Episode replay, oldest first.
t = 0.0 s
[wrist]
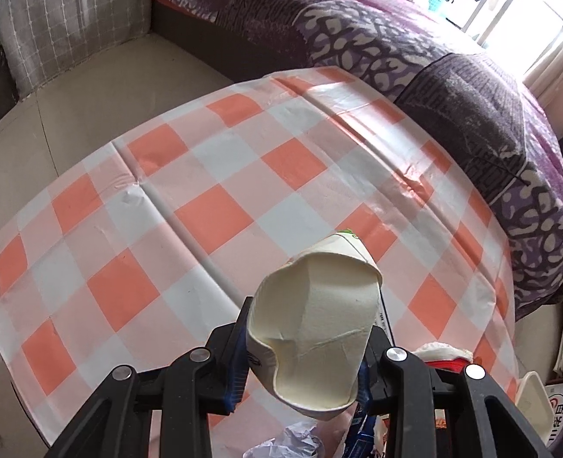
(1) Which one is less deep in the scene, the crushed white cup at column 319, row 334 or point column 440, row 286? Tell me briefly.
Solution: the crushed white cup at column 319, row 334
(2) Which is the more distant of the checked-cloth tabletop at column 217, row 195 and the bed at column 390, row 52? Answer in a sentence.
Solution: The bed lies farther out.
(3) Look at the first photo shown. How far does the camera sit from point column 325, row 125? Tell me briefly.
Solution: 12.9in, roughly.
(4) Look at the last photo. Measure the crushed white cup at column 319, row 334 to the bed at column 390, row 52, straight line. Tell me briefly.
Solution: roughly 20.5in
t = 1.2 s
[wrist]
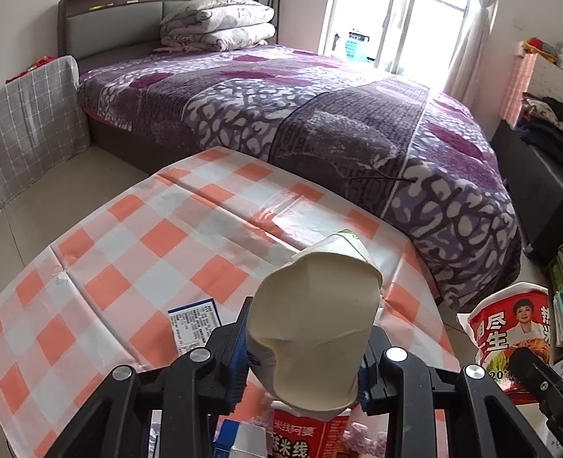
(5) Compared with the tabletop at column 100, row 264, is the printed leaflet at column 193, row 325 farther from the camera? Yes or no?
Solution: no
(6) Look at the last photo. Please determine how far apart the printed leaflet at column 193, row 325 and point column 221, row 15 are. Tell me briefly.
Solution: Looks like 66.0in.
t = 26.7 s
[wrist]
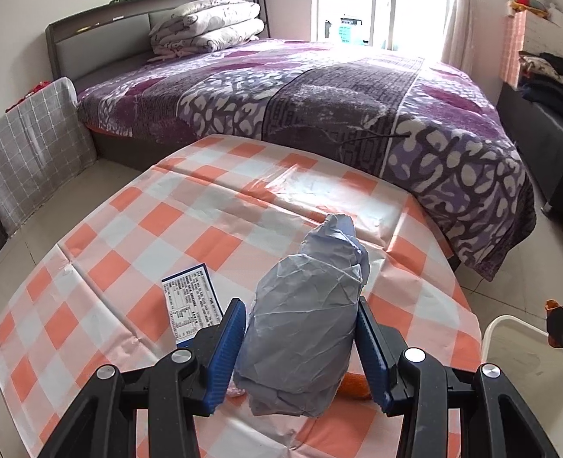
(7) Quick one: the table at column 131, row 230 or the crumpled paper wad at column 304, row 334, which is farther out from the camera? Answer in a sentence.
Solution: It's the table.
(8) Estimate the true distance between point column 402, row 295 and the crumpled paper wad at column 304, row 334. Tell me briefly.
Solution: ~8.7in
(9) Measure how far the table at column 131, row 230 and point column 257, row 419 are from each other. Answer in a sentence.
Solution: The distance is about 12.5in.
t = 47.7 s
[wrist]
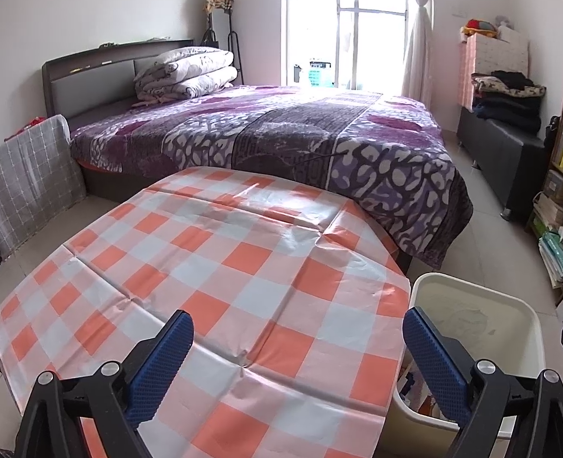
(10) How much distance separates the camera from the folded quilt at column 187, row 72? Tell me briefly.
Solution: Roughly 59.3in from the viewpoint.
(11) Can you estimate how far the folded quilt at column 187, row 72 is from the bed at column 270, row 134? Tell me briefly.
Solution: Approximately 53.0in.
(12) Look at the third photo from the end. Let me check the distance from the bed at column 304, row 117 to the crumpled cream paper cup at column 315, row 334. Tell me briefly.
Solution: Approximately 21.0in.
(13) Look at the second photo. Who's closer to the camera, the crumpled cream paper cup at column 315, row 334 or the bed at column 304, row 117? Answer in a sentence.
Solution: I'd say the crumpled cream paper cup.
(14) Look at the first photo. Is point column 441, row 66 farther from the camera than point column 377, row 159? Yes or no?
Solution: yes
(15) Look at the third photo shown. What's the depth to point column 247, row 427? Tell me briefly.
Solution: 7.3in from the camera.
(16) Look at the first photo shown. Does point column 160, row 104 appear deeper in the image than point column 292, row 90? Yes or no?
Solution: yes
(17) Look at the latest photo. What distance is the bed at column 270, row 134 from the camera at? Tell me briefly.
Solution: Roughly 25.2in from the viewpoint.
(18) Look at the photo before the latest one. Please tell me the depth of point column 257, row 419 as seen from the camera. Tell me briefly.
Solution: 7.5in from the camera.
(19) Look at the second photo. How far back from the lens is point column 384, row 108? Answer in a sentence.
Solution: Its depth is about 25.9in.
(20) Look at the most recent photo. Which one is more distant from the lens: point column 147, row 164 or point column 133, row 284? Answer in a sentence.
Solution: I think point column 147, row 164.
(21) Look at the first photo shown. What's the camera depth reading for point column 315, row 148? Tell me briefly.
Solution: About 12.3in from the camera.
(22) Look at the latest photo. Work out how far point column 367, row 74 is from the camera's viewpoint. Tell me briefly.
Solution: Approximately 86.2in.
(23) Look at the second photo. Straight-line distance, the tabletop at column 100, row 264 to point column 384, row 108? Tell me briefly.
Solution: Straight line: 29.7in.
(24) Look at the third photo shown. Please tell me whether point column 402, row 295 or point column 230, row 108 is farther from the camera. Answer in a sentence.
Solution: Point column 230, row 108 is further away.
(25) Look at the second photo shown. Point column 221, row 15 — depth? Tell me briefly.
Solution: Looks like 46.6in.
